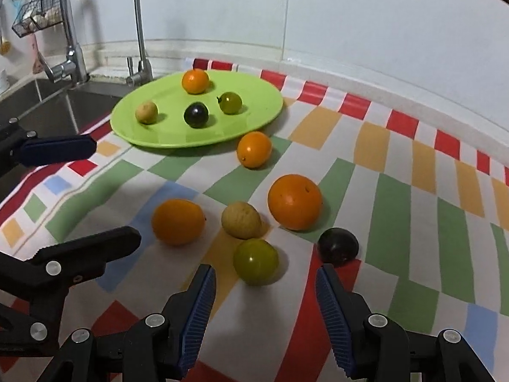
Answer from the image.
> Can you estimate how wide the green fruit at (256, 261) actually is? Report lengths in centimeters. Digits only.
2.9
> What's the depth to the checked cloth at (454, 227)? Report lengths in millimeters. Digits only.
206
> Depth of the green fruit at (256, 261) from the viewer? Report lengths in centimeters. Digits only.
15.3
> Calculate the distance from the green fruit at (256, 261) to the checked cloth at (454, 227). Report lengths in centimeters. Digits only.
19.4
